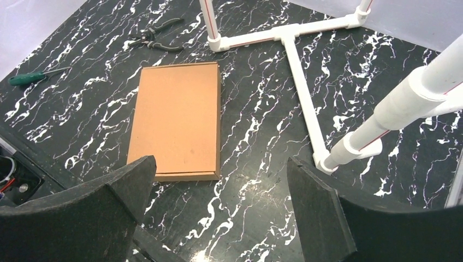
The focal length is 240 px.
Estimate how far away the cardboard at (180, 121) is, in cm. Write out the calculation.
Real size: about 18.6 cm
Edge pixels: (133, 121), (219, 122)
Size in pixels = sqrt((219 - 133)^2 + (122 - 121)^2) = 86 px
Depth = focal length * real size / size in pixels = 240 * 18.6 / 86 = 51.9 cm
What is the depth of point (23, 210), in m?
0.06
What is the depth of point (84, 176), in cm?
54.0
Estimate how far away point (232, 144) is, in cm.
53.2
